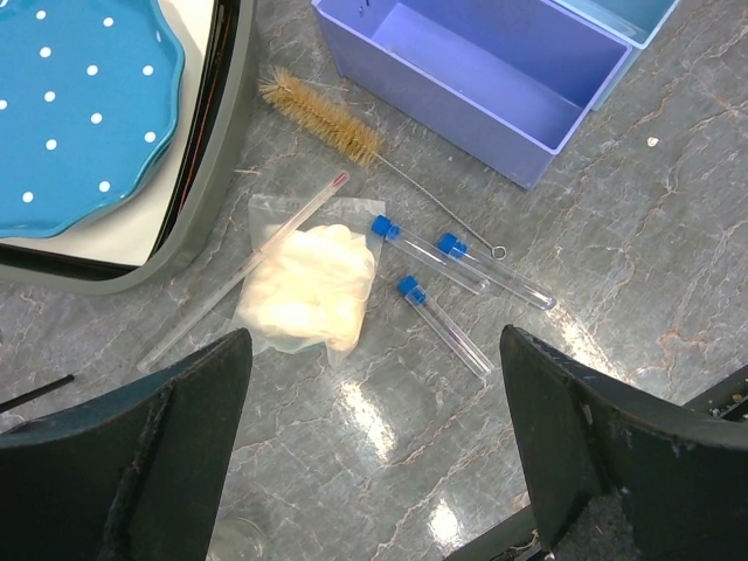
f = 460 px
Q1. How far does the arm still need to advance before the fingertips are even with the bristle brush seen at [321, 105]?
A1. ~215 millimetres.

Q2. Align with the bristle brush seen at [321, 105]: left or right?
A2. Left.

